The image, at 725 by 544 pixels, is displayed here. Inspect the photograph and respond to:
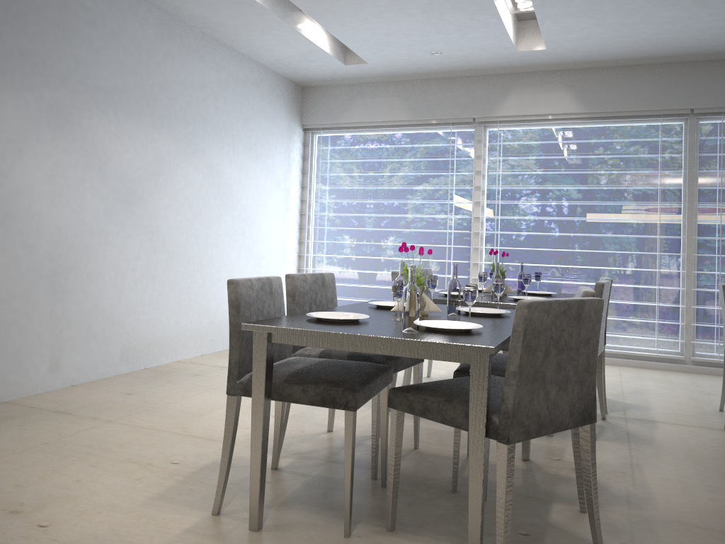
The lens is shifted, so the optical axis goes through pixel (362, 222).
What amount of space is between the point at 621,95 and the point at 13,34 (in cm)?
447

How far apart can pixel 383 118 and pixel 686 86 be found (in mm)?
2610

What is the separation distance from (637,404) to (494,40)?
275 cm

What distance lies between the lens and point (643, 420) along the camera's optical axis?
11.3ft

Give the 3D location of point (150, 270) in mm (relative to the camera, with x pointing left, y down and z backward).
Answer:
(1466, 328, -4329)

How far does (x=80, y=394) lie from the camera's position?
351cm

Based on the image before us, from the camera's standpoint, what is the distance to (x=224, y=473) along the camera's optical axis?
6.68 ft

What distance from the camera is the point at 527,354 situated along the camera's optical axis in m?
1.66

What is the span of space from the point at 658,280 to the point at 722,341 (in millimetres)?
669

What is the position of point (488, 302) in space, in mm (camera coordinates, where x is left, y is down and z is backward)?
(-639, 405, -3163)

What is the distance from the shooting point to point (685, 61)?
16.7 feet

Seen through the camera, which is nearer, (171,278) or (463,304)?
(463,304)

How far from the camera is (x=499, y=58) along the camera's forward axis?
520 centimetres

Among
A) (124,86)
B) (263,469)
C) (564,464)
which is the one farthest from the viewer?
(124,86)

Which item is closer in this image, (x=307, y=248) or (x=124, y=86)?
(x=124, y=86)

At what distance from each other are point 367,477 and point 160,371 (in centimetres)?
227

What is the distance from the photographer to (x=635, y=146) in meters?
5.35

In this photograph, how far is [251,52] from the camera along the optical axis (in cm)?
531

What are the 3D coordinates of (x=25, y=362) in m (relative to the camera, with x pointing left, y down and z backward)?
(1.84, 0.76, -3.42)

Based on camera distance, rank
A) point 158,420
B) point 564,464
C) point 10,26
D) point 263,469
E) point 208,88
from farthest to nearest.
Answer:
point 208,88
point 10,26
point 158,420
point 564,464
point 263,469

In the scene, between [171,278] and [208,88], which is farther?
[208,88]

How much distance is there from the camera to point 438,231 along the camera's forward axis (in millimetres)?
5948

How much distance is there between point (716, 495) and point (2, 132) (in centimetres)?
366
